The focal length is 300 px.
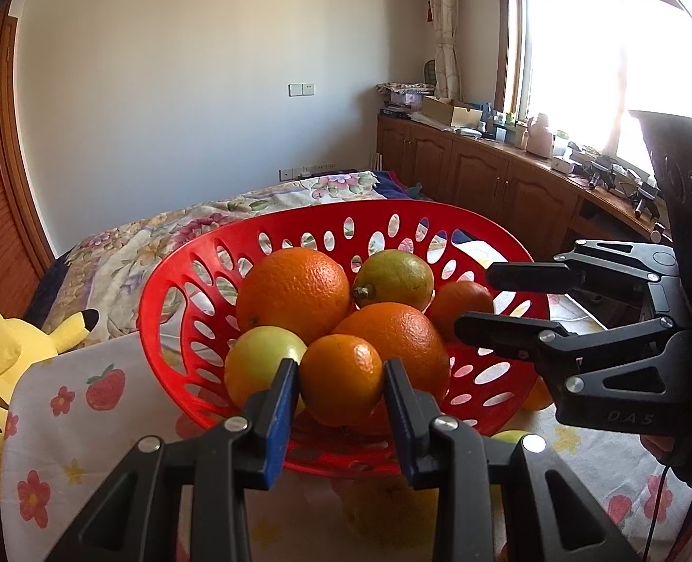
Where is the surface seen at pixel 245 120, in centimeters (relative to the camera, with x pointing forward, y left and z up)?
(159.4, 62.5, 100.9)

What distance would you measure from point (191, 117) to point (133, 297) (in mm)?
1318

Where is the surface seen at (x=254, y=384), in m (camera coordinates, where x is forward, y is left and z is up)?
(0.127, 0.042, -0.048)

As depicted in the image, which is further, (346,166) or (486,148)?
(346,166)

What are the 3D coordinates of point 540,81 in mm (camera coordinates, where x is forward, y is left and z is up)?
(1198, -1174, 1222)

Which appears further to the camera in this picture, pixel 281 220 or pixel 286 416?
pixel 281 220

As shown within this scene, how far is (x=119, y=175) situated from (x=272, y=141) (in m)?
1.032

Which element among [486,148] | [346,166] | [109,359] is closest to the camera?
[109,359]

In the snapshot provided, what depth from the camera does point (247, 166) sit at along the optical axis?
1.783 m

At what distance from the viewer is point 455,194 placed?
5.120 feet

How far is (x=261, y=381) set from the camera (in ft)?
0.419

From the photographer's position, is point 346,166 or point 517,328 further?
point 346,166

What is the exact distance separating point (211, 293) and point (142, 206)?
6.227 feet

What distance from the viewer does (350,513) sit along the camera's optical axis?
108 mm

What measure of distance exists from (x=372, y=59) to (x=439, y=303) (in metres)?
2.158

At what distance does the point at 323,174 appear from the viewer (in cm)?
204.7

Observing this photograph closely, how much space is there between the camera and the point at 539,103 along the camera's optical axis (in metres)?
1.275

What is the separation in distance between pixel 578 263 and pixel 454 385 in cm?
11.0

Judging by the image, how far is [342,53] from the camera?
61.13 inches

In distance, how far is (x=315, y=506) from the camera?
0.459 ft

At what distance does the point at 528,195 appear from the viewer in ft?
3.684

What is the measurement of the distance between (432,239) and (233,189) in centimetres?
187.1

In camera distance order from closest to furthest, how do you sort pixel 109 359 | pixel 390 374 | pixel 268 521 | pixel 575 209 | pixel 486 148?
pixel 390 374 → pixel 268 521 → pixel 109 359 → pixel 575 209 → pixel 486 148
